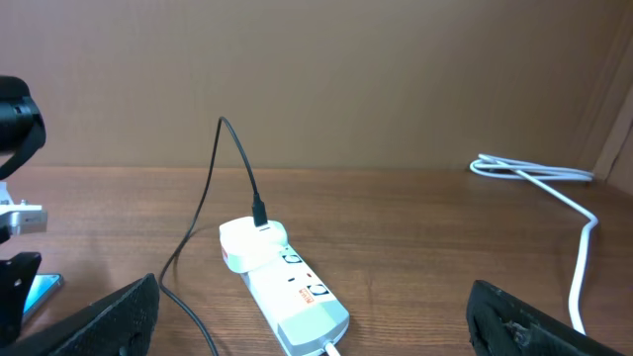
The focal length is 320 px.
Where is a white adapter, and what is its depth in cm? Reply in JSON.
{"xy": [304, 311], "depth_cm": 29.2}
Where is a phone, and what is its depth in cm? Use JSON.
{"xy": [46, 282], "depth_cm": 34.3}
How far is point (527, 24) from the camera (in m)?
0.540
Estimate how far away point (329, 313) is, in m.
0.292
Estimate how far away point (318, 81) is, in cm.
58.4
